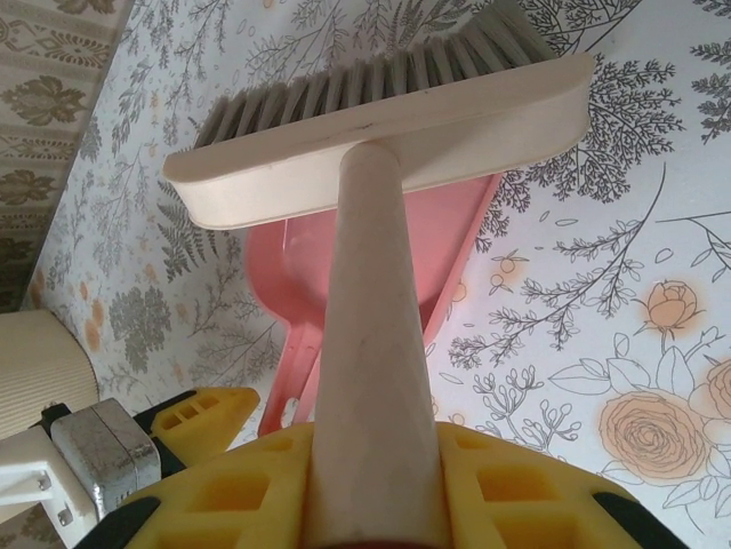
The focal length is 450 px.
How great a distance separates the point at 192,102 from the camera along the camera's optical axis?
342mm

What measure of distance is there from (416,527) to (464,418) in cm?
18.5

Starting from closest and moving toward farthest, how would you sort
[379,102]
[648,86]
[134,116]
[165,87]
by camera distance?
[379,102], [648,86], [165,87], [134,116]

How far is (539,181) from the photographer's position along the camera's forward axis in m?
0.198

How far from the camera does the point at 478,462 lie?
7.4 cm

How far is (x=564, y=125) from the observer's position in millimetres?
141

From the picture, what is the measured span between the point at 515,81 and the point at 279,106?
9.4 cm

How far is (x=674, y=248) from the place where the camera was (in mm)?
172

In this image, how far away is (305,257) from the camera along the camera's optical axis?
0.292 m

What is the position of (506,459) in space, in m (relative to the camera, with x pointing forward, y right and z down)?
(0.075, 0.023, 0.031)

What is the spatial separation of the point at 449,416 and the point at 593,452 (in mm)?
73

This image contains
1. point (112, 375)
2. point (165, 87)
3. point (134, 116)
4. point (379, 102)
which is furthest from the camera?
point (112, 375)

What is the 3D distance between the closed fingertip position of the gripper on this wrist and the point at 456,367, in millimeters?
152

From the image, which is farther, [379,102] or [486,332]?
[486,332]

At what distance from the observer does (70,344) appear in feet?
1.787

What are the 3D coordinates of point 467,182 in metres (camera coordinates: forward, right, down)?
(0.217, 0.048, -0.045)

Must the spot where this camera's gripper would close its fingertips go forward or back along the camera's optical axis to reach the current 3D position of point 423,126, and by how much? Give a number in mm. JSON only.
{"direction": "forward", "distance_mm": 46}

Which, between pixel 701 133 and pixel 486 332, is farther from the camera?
pixel 486 332

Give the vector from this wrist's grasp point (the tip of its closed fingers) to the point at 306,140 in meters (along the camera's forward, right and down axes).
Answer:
(0.054, -0.022, -0.080)

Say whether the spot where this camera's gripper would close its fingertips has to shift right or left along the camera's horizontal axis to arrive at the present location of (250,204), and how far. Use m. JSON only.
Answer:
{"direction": "left", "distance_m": 0.043}

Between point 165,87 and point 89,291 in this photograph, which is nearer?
point 165,87

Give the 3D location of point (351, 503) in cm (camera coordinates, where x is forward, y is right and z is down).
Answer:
(6.6, -0.3, 3.4)

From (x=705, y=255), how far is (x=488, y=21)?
0.404 ft

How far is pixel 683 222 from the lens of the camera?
0.169 m

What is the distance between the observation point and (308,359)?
27.8 cm

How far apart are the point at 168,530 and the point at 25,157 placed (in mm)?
596

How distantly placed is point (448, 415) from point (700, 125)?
0.175 m
